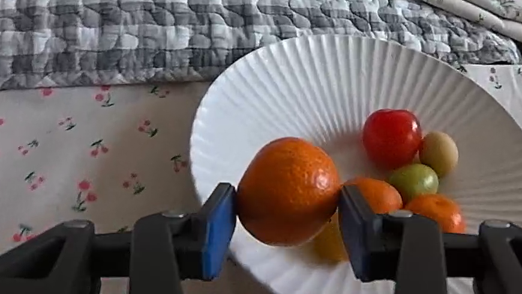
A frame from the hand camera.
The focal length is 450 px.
[request] Is the 0.013 meters opening of the gripper too small for the orange @ (288, 187)? Return a boolean.
[reply] true
[request] right or left: where does the red tomato @ (392, 133) have to go to get to the orange @ (288, 187)?
[reply] left
[request] Which way, closer to the camera or farther from it, must the white ribbed plate @ (315, 87) be carried to arrive at the orange @ (288, 187)?
[reply] closer
[request] Taking the orange @ (288, 187) as the reference, is the red tomato @ (392, 133) farther or closer from the camera's point of view?
[reply] farther
